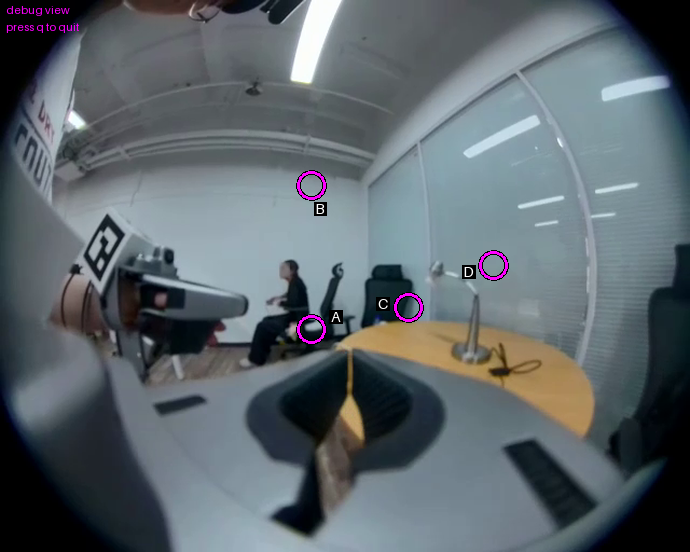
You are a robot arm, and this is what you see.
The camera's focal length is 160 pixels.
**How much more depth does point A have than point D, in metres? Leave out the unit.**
0.76

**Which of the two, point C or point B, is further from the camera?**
point B

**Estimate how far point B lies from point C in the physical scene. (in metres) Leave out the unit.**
2.20

